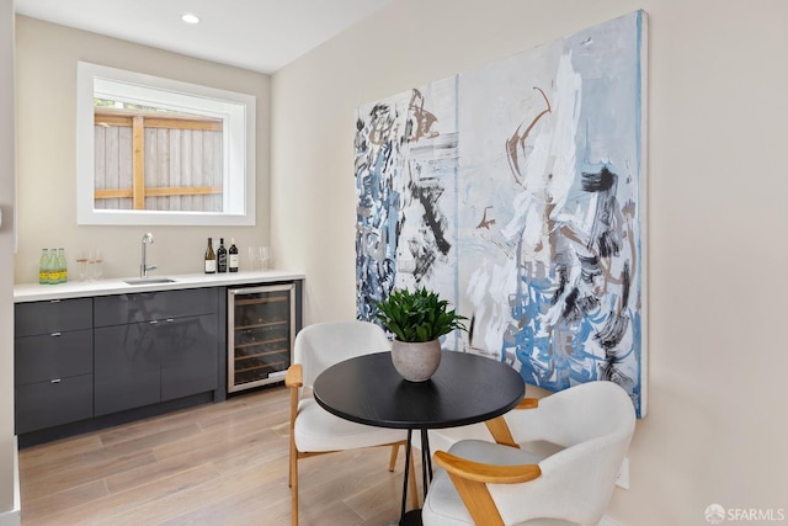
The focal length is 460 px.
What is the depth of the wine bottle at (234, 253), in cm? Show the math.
Edge pixels: (233, 238), (233, 272)
Real size ~ 28.8 cm
Size in the image = 272 - 238 = 34 px
Depth = focal length * real size / size in the image = 460 * 28.8 / 34 = 389.6 cm
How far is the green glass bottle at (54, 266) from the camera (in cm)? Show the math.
Edge pixels: (54, 248), (54, 284)
Real size ~ 23.8 cm
Size in the image = 284 - 248 = 36 px
Depth = focal length * real size / size in the image = 460 * 23.8 / 36 = 304.1 cm
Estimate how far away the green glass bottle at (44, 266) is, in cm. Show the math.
Edge pixels: (45, 248), (42, 284)
Real size ~ 23.9 cm
Size in the image = sqrt((45 - 42)**2 + (284 - 248)**2) = 36 px
Depth = focal length * real size / size in the image = 460 * 23.9 / 36 = 305.4 cm
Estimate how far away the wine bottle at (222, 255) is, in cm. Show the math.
Edge pixels: (221, 238), (221, 273)
Real size ~ 29.3 cm
Size in the image = 273 - 238 = 35 px
Depth = focal length * real size / size in the image = 460 * 29.3 / 35 = 385.1 cm
